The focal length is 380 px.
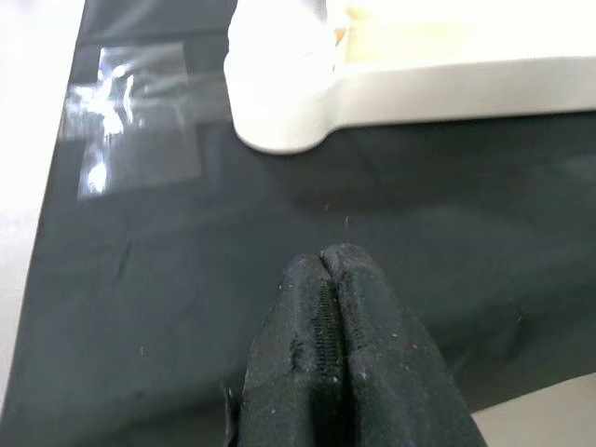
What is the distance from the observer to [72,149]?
190 mm

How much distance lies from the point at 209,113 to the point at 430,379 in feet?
0.660

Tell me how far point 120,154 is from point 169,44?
0.129 meters

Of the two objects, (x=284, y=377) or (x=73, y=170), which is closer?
(x=284, y=377)

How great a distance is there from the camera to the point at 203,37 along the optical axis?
279 mm

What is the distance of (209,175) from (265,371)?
13.4 centimetres

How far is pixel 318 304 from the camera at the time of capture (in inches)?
2.59

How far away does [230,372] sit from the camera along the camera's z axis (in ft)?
0.301

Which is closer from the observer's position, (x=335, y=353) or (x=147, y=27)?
(x=335, y=353)

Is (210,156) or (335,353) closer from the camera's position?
(335,353)

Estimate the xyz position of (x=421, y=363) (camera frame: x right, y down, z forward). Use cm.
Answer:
(1.8, 2.1, 5.5)

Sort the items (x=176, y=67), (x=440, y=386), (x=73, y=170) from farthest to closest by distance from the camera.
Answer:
(x=176, y=67) → (x=73, y=170) → (x=440, y=386)

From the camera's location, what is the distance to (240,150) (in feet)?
0.639

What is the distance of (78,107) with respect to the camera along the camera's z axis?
0.705 feet

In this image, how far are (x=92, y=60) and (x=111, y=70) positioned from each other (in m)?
0.021

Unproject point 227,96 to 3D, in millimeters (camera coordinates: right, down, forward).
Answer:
(-45, -78, 233)

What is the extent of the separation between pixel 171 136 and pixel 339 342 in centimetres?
17.4

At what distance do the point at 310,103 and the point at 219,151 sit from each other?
0.172 feet

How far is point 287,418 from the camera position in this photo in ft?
0.163

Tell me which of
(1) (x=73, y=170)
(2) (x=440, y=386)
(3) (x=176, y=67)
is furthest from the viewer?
(3) (x=176, y=67)

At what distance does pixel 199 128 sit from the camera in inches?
8.23

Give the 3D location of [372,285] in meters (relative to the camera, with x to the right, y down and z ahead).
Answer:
(0.013, 0.012, 0.069)

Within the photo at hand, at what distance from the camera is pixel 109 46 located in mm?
264
